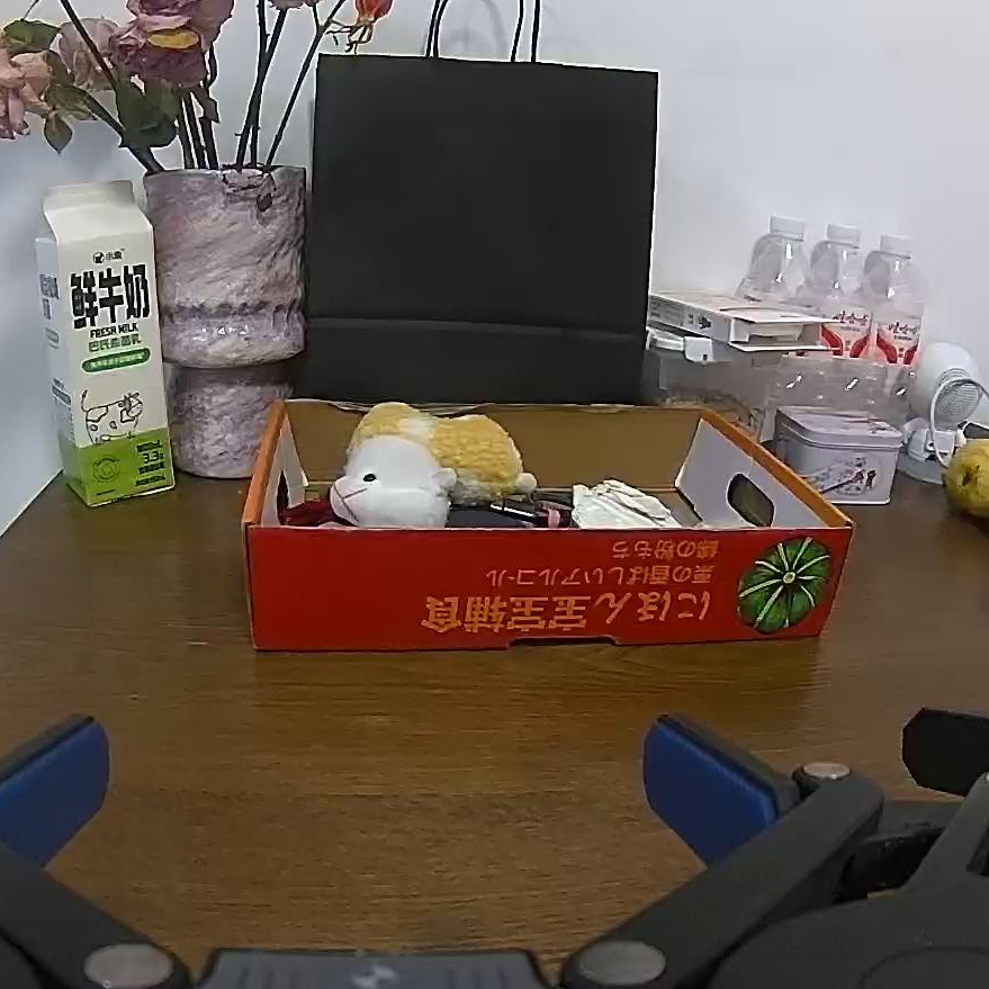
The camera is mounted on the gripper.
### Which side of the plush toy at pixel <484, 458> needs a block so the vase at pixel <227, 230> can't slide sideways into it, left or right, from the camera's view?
left

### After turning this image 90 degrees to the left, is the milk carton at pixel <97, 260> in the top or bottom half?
bottom

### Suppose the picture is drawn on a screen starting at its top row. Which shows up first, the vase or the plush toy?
the vase

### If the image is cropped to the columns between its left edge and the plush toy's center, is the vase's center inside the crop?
yes

